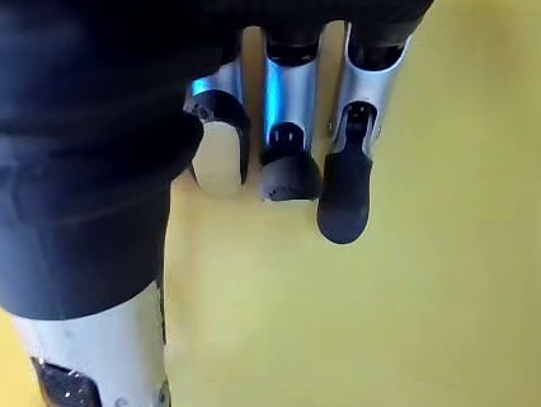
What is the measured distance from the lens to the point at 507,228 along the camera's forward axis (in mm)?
135

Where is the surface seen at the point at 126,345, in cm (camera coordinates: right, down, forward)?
(-2.5, 2.5, 6.4)

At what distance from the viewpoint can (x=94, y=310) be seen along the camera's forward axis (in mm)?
59

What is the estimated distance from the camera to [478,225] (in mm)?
133

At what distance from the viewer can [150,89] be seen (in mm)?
46

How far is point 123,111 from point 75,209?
15 millimetres

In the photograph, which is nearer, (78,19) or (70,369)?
(78,19)

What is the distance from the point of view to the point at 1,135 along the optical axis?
44 millimetres

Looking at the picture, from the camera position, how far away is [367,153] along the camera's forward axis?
11.0 centimetres

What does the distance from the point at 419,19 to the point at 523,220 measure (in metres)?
0.091

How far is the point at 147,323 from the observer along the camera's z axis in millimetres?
67

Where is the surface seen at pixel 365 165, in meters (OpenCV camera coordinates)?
(0.025, -0.010, 0.110)

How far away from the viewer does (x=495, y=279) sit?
13.5cm

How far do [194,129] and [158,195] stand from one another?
0.48 inches

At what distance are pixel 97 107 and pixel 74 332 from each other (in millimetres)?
37

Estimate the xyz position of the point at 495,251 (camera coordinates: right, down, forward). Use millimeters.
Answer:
(73, 16, 135)

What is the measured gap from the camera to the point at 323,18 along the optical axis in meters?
0.065

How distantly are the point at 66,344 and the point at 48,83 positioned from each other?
0.042 meters
